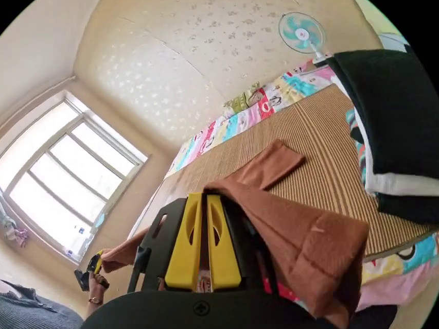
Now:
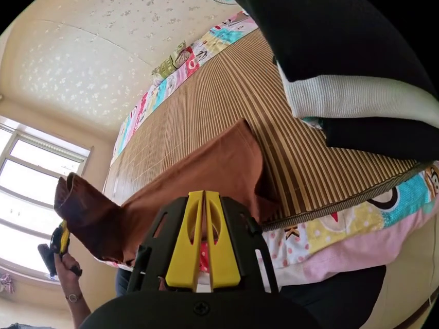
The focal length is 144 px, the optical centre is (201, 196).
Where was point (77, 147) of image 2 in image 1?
[137, 150]
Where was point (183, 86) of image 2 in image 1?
[257, 127]
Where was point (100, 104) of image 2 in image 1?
[169, 120]
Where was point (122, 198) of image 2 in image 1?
hidden
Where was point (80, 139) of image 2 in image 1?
[141, 145]
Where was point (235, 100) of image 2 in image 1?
[310, 156]
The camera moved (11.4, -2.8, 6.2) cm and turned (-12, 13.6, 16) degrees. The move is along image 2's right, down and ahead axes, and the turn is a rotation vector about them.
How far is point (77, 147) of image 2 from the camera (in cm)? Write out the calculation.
In image 1: (137, 150)
Lens distortion: too large to triangulate
Depth by eye ≈ 151.3 cm
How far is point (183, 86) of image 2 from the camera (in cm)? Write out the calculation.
In image 1: (257, 127)
Lens distortion: too large to triangulate
Depth by eye ≈ 66.5 cm
